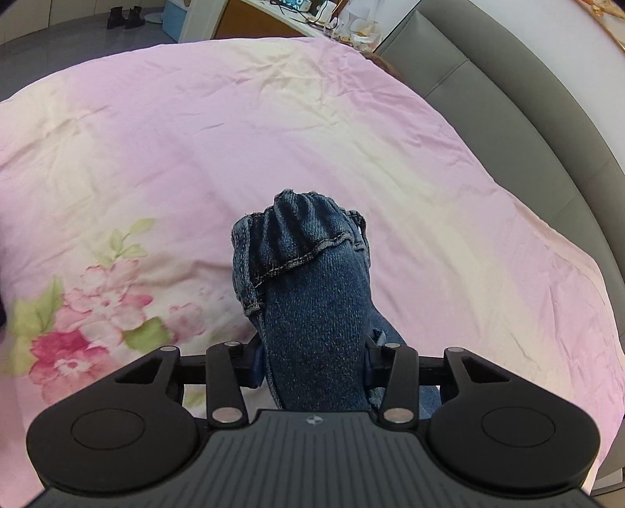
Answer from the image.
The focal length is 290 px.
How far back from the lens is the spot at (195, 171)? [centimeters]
Approximately 28.3 centimetres.
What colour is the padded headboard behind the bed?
The headboard is grey.
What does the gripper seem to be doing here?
It seems to be handling a folded or rolled piece of clothing on a bed, perhaps to fold it or tidy it away.
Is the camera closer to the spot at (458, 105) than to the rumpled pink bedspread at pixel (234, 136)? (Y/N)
N.
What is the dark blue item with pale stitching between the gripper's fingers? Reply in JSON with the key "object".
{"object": "folded or rolled denim garment"}
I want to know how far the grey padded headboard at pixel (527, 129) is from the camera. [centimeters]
Approximately 75.4 centimetres.
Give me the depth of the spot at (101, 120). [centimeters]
Approximately 24.3 centimetres.
